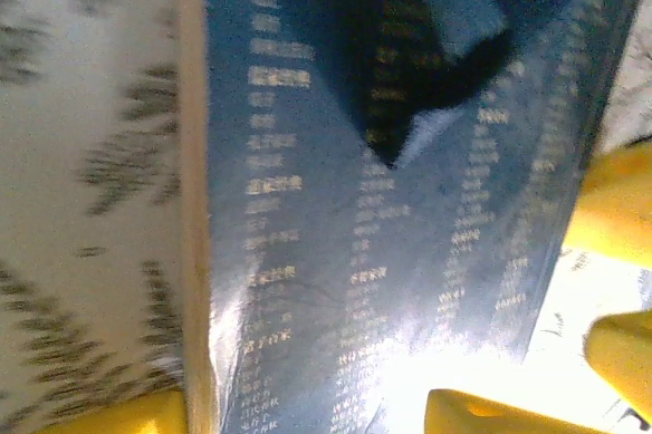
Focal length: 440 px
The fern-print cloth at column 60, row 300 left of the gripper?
Yes.
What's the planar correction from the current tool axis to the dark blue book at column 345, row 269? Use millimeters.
It's 8 mm to the right and 27 mm up in the gripper's frame.
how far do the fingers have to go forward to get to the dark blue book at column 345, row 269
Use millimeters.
14 mm in the pointing direction.
